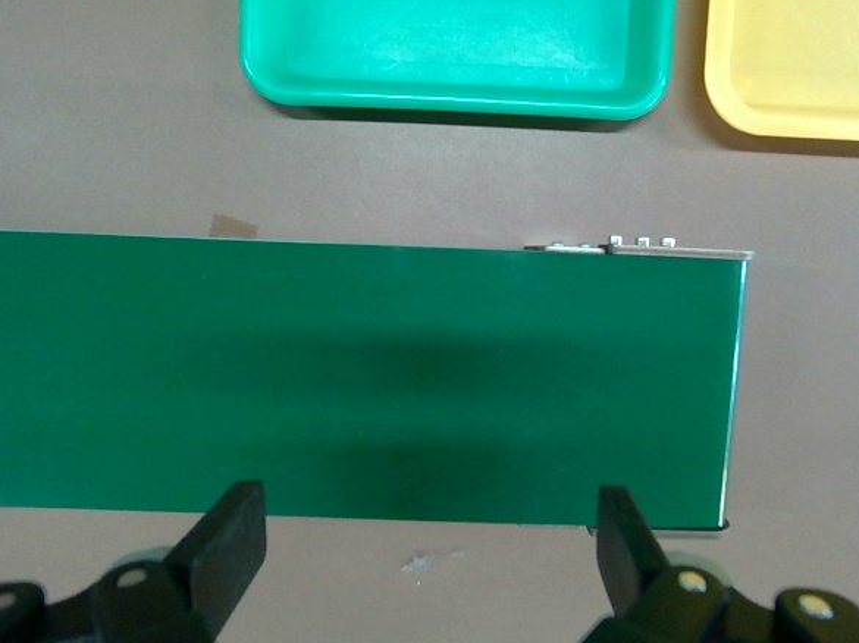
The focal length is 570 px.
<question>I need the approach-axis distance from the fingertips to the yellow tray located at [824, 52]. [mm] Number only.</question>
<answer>212</answer>
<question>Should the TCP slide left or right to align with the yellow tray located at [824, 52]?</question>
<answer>right</answer>
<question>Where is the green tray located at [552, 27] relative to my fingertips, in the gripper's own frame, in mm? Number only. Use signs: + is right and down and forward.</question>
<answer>62, -202, 213</answer>
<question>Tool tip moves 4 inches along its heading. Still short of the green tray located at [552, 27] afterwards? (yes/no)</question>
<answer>Yes</answer>
